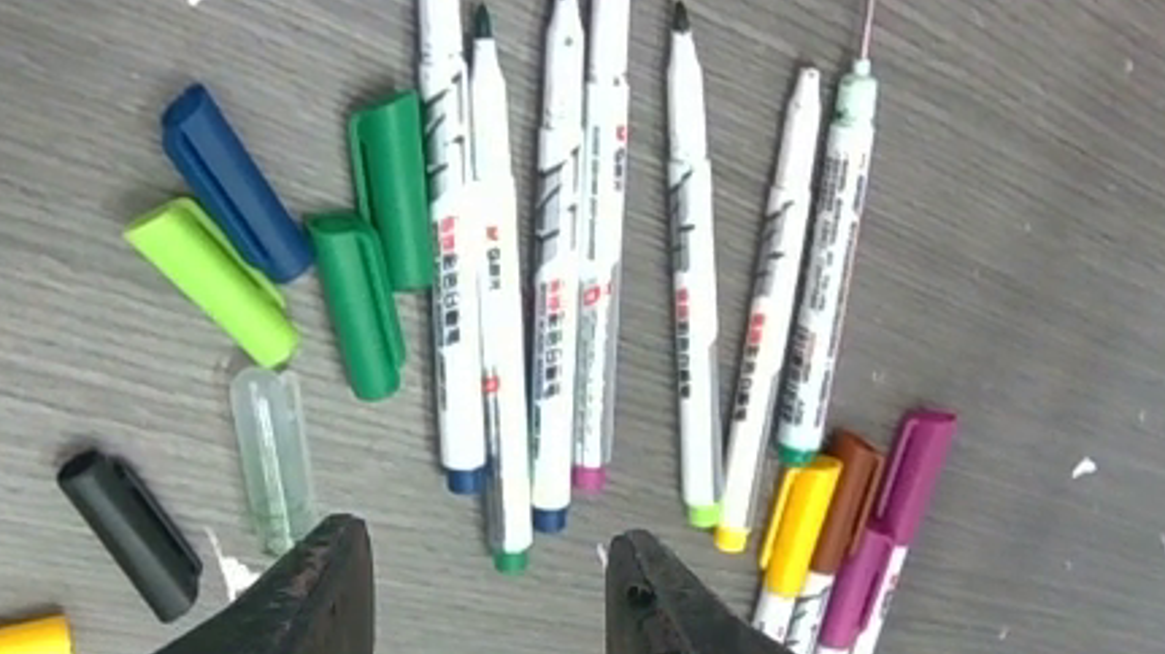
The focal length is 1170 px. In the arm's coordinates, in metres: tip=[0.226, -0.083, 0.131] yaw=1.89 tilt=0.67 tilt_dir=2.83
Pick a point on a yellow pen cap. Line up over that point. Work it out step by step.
Yellow pen cap: pixel (809, 485)
Where the gripper would land: (264, 324)
Error right in the image ≈ 0.147 m
Error up in the image ≈ -0.063 m
Image right, in the arm's axes = (cos(yaw), sin(yaw)) = (cos(1.89), sin(1.89)) = (-0.314, 0.949)
Image up, in the arm's axes = (-sin(yaw), cos(yaw)) = (-0.949, -0.314)
Move = error right × image right + error up × image up = 0.147 × (-0.314, 0.949) + (-0.063) × (-0.949, -0.314) = (0.014, 0.159) m
New position = tip + move = (0.226, -0.083) + (0.014, 0.159) = (0.240, 0.076) m
Distance to move = √(0.014² + 0.159²) = 0.160 m
Lined up already (within 0.02 m)? 0.160 ≥ 0.02, so no
